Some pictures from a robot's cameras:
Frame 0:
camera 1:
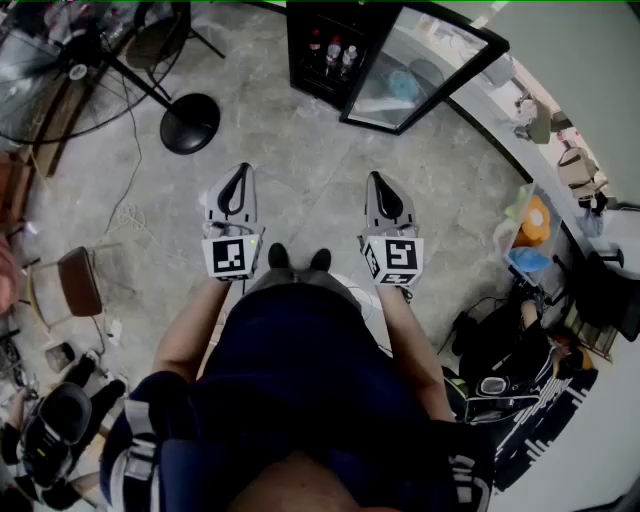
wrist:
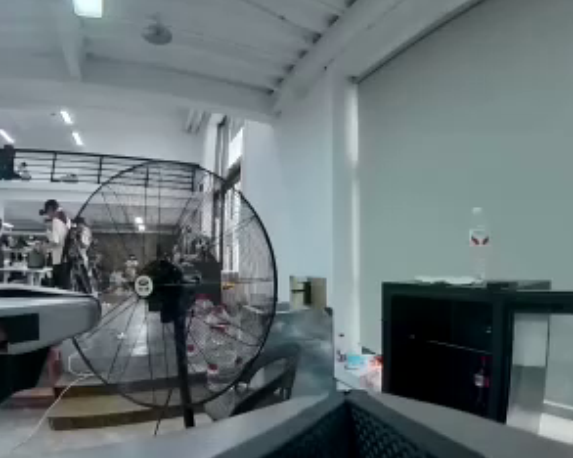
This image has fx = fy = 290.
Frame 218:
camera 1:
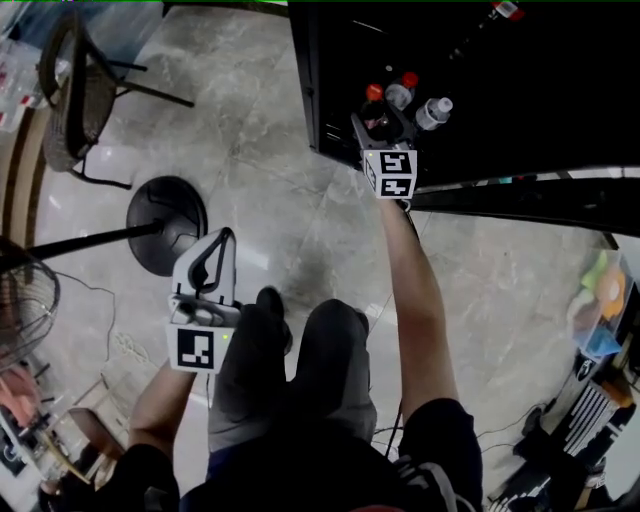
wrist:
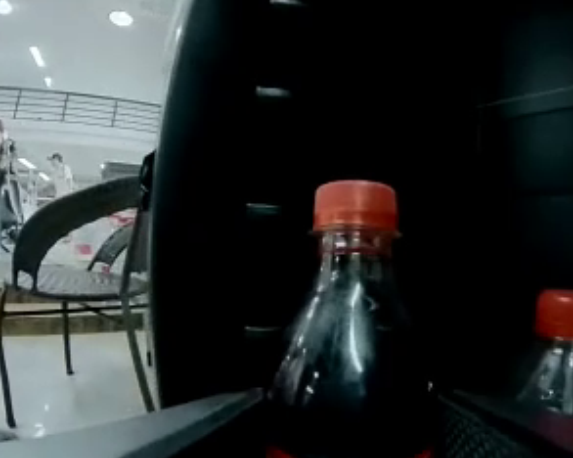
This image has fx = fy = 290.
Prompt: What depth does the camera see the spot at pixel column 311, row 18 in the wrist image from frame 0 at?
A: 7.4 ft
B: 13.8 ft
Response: A

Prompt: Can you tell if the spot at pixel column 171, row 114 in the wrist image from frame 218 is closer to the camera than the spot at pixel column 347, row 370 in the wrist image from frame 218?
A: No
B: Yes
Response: A

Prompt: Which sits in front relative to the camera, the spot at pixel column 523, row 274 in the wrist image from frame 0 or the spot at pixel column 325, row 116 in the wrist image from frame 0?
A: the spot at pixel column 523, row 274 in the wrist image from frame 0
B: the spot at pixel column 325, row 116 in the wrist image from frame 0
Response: A

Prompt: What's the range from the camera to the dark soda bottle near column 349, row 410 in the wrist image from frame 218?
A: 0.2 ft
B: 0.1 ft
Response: A

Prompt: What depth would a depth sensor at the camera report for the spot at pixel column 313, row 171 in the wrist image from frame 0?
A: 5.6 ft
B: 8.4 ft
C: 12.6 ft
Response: B

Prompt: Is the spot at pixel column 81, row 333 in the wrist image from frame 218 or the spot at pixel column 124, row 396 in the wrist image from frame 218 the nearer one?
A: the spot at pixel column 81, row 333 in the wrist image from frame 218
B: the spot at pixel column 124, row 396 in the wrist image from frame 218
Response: B

